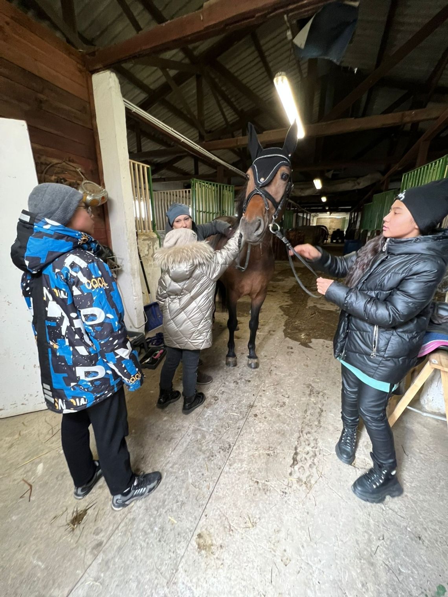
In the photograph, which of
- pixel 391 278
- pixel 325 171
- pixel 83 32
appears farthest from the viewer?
pixel 325 171

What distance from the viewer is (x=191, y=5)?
3367mm

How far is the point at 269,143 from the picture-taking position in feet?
17.1

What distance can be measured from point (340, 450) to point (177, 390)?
4.72 ft

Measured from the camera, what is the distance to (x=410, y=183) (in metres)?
4.54

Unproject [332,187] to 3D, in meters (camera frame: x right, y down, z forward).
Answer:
(4.41, -4.52, 9.41)

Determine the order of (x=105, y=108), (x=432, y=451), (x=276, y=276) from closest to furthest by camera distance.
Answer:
(x=432, y=451) → (x=105, y=108) → (x=276, y=276)

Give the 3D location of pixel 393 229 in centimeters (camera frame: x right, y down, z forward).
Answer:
(83, -34, 113)

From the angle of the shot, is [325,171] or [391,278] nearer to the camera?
[391,278]

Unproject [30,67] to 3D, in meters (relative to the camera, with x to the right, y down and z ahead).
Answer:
(-1.69, -2.02, 2.03)

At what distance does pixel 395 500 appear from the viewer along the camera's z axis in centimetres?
134

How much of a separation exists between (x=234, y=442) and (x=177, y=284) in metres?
1.24

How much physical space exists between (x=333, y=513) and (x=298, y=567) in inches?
13.4

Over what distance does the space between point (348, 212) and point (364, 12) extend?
27.5 m

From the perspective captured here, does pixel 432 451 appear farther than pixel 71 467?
Yes

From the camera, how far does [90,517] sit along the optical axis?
1.26 metres

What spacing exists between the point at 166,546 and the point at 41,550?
1.98ft

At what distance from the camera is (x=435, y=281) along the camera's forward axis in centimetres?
102

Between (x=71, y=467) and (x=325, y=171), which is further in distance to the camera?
(x=325, y=171)

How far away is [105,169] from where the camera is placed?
9.16 feet

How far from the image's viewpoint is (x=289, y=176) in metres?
2.12

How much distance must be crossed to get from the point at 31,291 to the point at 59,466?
1.29m

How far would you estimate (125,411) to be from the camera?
4.00 feet
